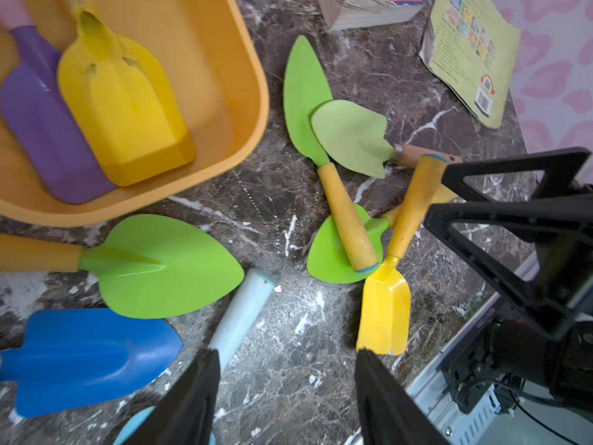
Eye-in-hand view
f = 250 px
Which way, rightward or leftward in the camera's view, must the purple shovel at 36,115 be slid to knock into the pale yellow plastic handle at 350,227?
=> rightward
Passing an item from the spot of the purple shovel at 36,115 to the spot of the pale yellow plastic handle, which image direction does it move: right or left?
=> right
